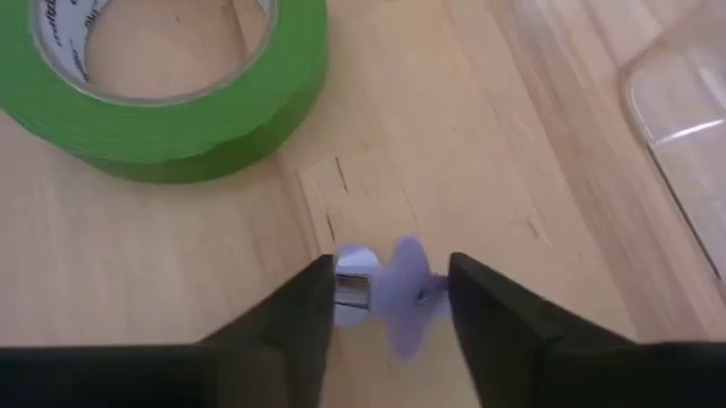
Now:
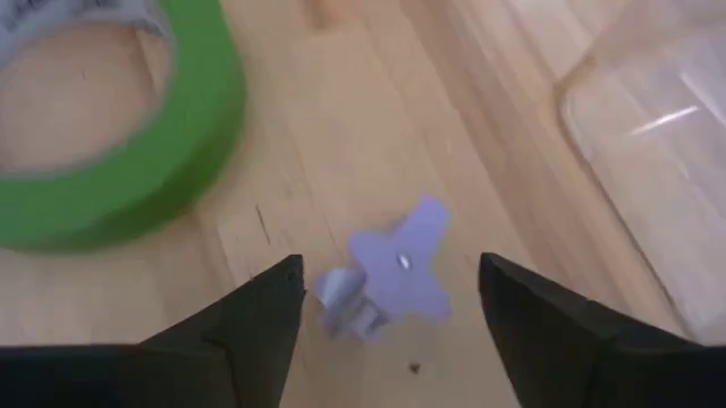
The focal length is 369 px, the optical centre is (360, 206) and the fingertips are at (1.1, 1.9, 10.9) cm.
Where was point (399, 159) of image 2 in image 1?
[470, 128]
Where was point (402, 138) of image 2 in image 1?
[472, 109]
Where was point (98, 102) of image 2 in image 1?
[191, 48]
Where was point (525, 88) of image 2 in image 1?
[591, 68]
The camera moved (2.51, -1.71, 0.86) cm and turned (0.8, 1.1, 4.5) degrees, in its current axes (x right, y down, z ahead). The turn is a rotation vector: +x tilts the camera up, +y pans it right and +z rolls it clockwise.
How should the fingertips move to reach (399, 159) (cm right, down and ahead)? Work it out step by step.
Match in image 1: (470, 128)
Lens distortion: small
With the camera's turn undone = (470, 128) rotated by (-0.8, -1.1, -4.5) degrees = (456, 126)
Shift in x = 456 - 399 = 57 px
Pixels from centre = 456 - 360 = 96 px
Depth = (focal length * move right - pixels from centre * move ahead) / shift = (369 * 2.51 - 96 * 0.86) / 57 = (926.19 - 82.56) / 57 = 843.63 / 57 = 14.8 cm
Right of the camera = (x - centre x) * depth / focal length = (399 - 360) * 14.8 / 369 = 1.6 cm
Down from the camera = (y - centre y) * depth / focal length = (159 - 206) * 14.8 / 369 = -1.9 cm
Offset = (right, down, depth) - fingertips = (1.6, -1.9, 14.8) - (1.1, 1.9, 10.9) = (0.5, -3.8, 3.9) cm
Would closing now pinch that exact spot? no
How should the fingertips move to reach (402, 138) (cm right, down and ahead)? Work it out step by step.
Match in image 1: (472, 109)
Lens distortion: small
With the camera's turn undone = (472, 109) rotated by (-0.8, -1.1, -4.5) degrees = (456, 107)
Shift in x = 456 - 402 = 54 px
Pixels from centre = 456 - 360 = 96 px
Depth = (focal length * move right - pixels from centre * move ahead) / shift = (369 * 2.51 - 96 * 0.86) / 54 = (926.19 - 82.56) / 54 = 843.63 / 54 = 15.6 cm
Right of the camera = (x - centre x) * depth / focal length = (402 - 360) * 15.6 / 369 = 1.8 cm
Down from the camera = (y - centre y) * depth / focal length = (138 - 206) * 15.6 / 369 = -2.9 cm
Offset = (right, down, depth) - fingertips = (1.8, -2.9, 15.6) - (1.1, 1.9, 10.9) = (0.7, -4.8, 4.7) cm
Would closing now pinch that exact spot? no
